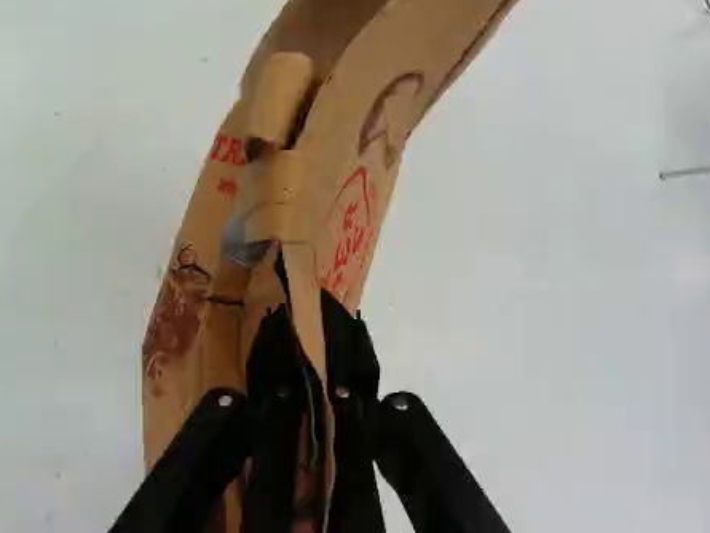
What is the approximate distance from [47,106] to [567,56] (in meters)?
1.346

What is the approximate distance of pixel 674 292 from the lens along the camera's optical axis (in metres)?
1.168

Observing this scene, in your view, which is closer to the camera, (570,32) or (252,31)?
(252,31)

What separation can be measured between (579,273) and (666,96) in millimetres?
756

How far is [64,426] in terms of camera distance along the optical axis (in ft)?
1.923

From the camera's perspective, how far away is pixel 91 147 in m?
0.649

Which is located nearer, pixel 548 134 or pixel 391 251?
pixel 391 251

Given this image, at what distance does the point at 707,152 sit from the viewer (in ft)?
4.382

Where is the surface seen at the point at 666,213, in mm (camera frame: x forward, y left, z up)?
(1209, -906, 161)

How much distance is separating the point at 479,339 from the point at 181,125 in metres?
0.790

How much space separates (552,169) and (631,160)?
1.013ft

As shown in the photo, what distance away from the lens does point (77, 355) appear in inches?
23.80

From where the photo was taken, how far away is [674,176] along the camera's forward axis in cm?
124.8

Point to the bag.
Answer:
[345,147]

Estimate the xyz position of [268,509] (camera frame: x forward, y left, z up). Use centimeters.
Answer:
(9.5, 2.2, -6.0)

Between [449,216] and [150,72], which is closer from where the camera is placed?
[150,72]

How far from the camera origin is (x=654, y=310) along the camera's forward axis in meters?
1.129

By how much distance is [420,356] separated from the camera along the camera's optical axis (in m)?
0.846
